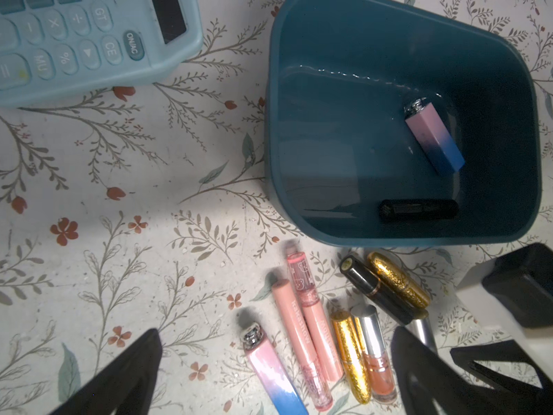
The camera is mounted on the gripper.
Question: Compute the distance between the fingertips and the pale pink tube seen at (298,265).
Answer: 9.9cm

Question: fingers to the light blue calculator how far
Answer: 21.3cm

